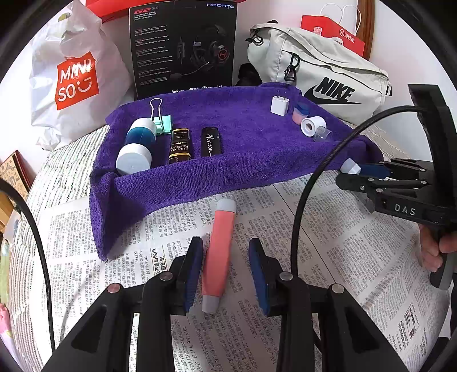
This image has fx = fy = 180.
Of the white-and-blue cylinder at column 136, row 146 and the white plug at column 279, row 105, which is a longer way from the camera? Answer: white plug
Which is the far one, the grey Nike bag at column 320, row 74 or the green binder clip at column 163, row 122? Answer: grey Nike bag
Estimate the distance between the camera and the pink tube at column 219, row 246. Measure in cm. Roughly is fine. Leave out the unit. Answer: 12
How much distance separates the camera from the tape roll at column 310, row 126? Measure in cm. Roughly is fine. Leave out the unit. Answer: 22
